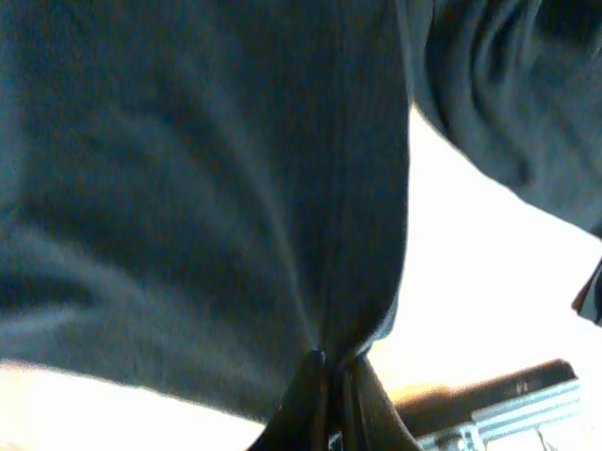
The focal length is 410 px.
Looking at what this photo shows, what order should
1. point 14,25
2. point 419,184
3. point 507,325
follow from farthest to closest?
1. point 507,325
2. point 419,184
3. point 14,25

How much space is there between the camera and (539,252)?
0.931 ft

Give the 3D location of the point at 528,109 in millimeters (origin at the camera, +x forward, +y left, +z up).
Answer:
(211, -124, 63)

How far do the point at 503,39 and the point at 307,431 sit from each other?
19.8 cm

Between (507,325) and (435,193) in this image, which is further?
(507,325)

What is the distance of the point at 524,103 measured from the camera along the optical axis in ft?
0.685

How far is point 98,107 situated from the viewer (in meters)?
0.197

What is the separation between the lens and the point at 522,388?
1.149 ft

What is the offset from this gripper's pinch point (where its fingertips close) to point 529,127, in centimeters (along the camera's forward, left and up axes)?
(11.8, -11.8, 8.9)

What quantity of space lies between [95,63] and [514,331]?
345 mm

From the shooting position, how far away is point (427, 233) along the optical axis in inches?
10.78

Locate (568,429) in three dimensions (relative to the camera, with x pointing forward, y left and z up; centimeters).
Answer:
(37.9, -26.5, -20.2)

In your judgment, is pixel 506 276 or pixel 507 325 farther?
pixel 507 325

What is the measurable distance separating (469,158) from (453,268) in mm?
95

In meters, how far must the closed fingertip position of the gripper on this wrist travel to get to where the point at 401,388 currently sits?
0.302

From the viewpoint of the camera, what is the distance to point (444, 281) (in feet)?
0.973

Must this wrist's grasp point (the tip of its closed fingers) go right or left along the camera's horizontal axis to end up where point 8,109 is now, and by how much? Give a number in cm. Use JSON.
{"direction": "left", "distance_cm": 14.4}

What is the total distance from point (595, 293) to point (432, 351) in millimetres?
136

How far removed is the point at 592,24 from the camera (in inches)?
6.74

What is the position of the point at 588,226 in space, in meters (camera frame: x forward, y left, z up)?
(0.263, -0.198, 0.000)

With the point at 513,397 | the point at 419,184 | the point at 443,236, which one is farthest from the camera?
the point at 513,397

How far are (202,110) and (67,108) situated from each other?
65mm

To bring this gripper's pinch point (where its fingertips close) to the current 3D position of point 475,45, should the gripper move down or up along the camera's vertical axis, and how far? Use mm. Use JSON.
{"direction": "up", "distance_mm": 120}

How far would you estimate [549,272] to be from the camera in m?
0.294

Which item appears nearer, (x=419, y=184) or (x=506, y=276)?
(x=419, y=184)

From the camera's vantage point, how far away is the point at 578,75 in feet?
0.661

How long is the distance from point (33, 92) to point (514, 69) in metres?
0.231
